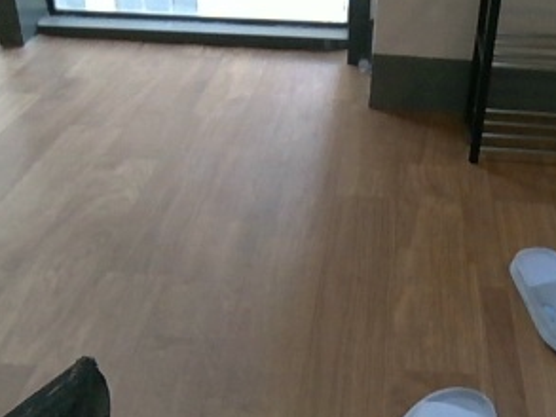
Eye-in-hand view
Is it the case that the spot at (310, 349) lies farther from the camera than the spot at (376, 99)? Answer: no
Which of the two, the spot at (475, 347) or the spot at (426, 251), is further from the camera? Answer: spot at (426, 251)
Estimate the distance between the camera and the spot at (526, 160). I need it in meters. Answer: 1.226
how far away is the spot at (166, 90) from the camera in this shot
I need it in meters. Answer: 1.503
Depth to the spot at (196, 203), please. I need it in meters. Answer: 1.137
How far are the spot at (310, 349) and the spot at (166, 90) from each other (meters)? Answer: 0.798
